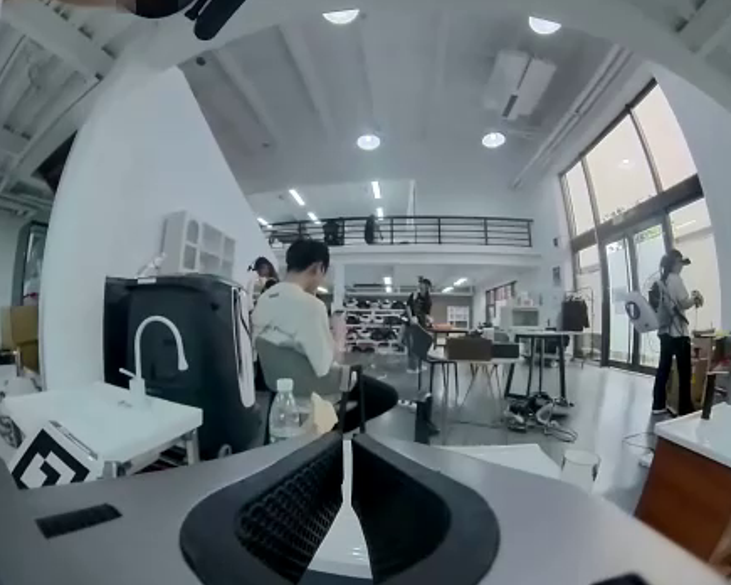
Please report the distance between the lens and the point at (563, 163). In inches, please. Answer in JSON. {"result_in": 180.3}
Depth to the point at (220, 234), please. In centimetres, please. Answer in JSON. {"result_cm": 276.4}
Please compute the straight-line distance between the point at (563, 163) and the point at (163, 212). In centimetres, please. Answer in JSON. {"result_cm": 717.6}
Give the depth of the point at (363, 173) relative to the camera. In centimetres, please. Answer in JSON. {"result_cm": 617.8}
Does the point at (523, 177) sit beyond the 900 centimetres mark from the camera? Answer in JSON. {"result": false}
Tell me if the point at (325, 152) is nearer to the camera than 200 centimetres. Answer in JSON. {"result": false}
